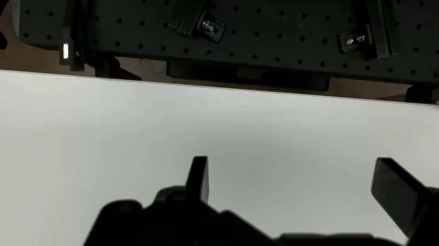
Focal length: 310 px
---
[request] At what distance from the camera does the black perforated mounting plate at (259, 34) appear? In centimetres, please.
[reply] 41.8 centimeters
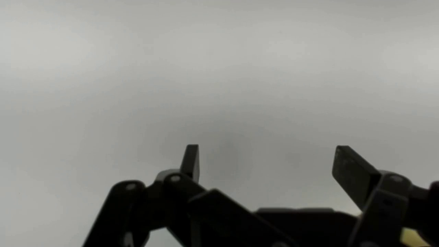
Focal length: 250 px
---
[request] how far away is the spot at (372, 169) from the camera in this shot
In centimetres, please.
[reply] 12.8 centimeters
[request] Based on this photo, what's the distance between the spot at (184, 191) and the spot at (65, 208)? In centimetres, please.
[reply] 30.4 centimeters
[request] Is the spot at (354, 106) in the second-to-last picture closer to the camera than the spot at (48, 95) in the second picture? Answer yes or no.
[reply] no
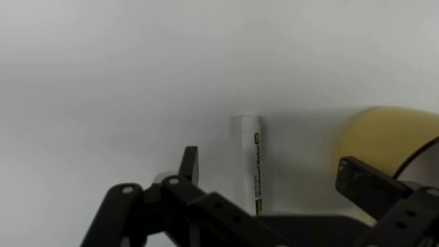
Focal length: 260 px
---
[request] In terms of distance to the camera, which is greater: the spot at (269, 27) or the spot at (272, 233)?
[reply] the spot at (269, 27)
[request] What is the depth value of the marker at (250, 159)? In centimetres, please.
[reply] 20.6 centimeters
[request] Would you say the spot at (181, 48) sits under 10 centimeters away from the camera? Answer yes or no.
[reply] no
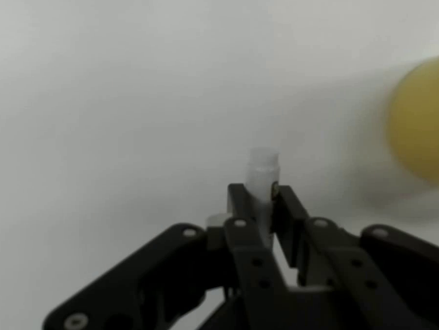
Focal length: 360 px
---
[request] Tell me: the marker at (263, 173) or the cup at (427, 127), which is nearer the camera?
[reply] the marker
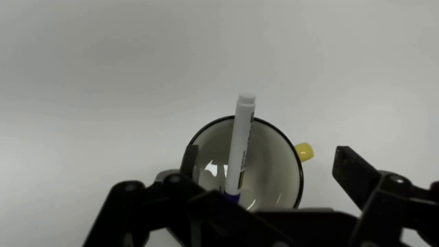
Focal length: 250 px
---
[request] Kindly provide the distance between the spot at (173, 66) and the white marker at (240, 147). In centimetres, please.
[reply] 19.4 centimeters
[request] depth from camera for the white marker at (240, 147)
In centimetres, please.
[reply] 15.2 centimeters
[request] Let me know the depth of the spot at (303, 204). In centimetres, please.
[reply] 27.8 centimeters
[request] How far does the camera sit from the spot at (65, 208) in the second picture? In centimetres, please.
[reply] 33.0 centimeters
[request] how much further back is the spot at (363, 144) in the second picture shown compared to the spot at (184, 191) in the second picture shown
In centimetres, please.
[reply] 21.4 centimeters
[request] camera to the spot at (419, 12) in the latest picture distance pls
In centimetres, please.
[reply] 40.6 centimeters
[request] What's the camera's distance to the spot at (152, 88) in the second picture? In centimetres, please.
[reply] 30.9 centimeters
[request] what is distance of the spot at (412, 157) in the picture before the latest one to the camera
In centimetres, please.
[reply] 22.4 centimeters
